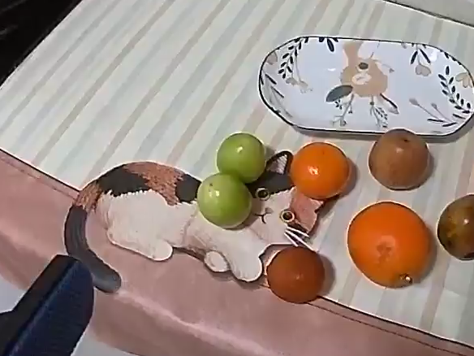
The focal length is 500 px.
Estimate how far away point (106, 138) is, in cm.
58.7
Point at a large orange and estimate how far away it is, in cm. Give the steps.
Pixel: (389, 242)
Opposite edges: (358, 269), (423, 221)
Span in pixels = sqrt((423 - 358)^2 + (269 - 221)^2) = 81 px
True span: about 7.7 cm
Distance = focal length * true span / span in pixels = 500 * 7.7 / 81 = 47.5 cm
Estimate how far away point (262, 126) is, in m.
0.605
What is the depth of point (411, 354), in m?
0.431
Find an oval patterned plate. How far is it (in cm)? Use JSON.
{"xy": [368, 86], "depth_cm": 64.1}
